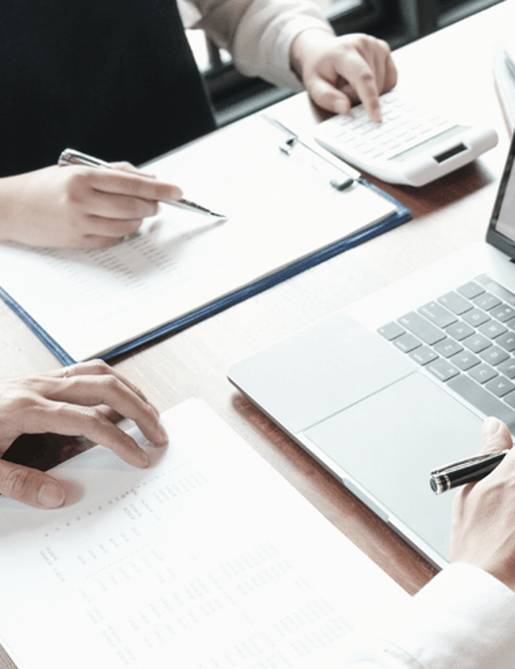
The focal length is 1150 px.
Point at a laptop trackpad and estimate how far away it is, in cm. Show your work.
Position in the image: (403, 451)
Edges: (370, 397), (448, 559)
Apparent size = sqrt((448 - 370)**2 + (559 - 397)**2) = 180 px
Actual size ~ 10.4 cm
Depth = focal length * actual size / apparent size = 1150 * 10.4 / 180 = 66.4 cm
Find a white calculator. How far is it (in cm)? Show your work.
Position in the image: (403, 142)
Edges: (314, 135), (492, 147)
Apparent size = sqrt((492 - 314)**2 + (147 - 135)**2) = 178 px
Actual size ~ 13.4 cm
Depth = focal length * actual size / apparent size = 1150 * 13.4 / 178 = 86.6 cm
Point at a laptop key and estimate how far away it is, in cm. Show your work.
Position in the image: (421, 328)
Edges: (402, 316), (441, 339)
Apparent size = sqrt((441 - 402)**2 + (339 - 316)**2) = 45 px
Actual size ~ 2.8 cm
Depth = focal length * actual size / apparent size = 1150 * 2.8 / 45 = 71.6 cm
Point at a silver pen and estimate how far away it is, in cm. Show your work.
Position in the image: (101, 163)
Edges: (62, 153), (225, 217)
Apparent size = sqrt((225 - 62)**2 + (217 - 153)**2) = 175 px
Actual size ~ 13.2 cm
Depth = focal length * actual size / apparent size = 1150 * 13.2 / 175 = 86.7 cm
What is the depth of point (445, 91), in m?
0.94
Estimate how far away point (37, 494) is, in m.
0.67
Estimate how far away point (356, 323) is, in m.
0.73
